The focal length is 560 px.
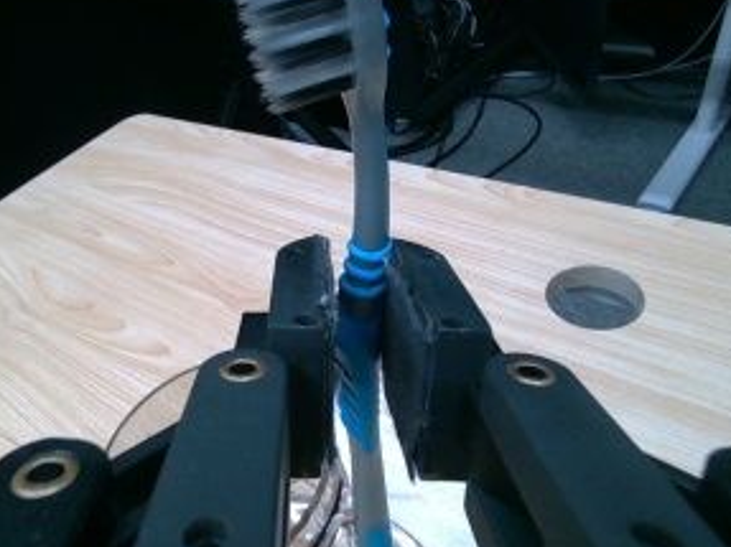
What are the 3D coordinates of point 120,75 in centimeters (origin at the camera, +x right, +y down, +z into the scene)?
(-49.8, -40.5, 107.6)

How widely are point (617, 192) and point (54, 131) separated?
1236mm

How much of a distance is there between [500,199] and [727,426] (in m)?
0.197

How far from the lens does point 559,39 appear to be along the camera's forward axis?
5.390 feet

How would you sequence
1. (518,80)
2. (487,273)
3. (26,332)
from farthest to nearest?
1. (518,80)
2. (26,332)
3. (487,273)

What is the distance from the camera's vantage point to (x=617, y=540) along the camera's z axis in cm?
5.0

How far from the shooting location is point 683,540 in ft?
0.167

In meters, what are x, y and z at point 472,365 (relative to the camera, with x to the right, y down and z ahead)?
(0.014, 0.013, 0.078)

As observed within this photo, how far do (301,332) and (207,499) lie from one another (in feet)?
0.096

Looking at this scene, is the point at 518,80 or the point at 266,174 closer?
the point at 266,174

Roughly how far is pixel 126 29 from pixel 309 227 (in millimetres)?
913

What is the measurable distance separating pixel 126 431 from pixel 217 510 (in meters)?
0.154

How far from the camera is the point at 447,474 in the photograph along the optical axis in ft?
0.274

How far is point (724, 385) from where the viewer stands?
0.899 feet

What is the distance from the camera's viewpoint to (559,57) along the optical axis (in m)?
1.674

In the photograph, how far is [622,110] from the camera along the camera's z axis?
1.635 m

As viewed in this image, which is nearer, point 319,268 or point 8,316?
point 319,268

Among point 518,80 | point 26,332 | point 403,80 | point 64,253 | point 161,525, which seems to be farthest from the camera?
point 518,80

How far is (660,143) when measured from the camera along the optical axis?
1.484m

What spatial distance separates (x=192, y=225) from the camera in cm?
44.5

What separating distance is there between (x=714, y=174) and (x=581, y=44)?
0.475 meters

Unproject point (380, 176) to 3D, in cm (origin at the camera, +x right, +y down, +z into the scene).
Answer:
(0.2, -1.5, 8.7)
